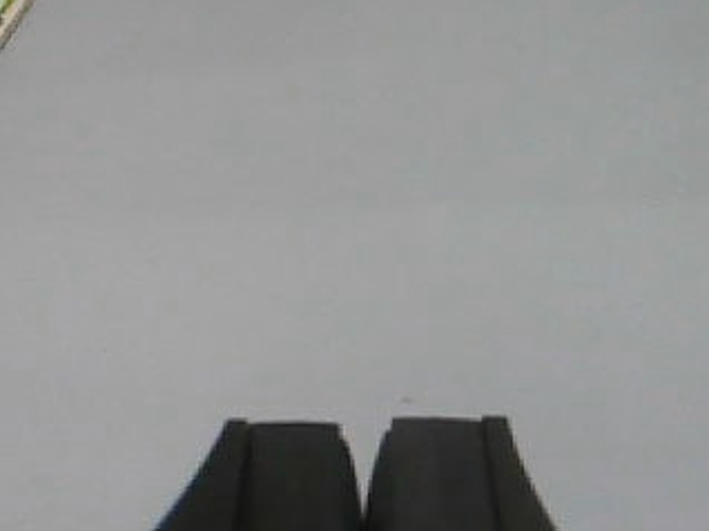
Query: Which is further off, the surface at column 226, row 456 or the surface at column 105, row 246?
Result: That would be the surface at column 105, row 246.
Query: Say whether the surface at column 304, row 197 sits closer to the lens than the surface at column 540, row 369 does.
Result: nope
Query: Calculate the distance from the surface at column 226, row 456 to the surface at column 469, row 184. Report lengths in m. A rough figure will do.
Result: That's roughly 1.6 m.
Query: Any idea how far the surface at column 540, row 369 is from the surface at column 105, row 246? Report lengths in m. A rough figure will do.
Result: About 0.7 m apart.
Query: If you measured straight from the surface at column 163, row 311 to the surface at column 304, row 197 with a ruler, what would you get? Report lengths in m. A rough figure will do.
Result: I get 0.3 m.
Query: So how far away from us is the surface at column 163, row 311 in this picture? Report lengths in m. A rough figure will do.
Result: 1.5 m from the camera.
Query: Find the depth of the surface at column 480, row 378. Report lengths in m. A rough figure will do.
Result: 1.3 m from the camera.
